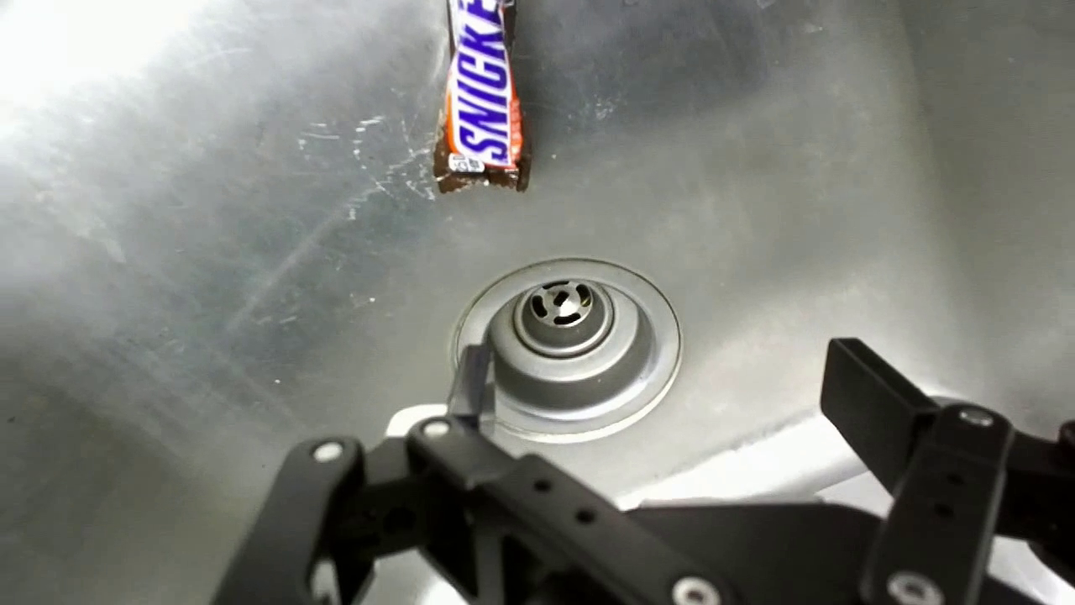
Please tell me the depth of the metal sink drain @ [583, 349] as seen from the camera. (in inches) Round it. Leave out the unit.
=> 14
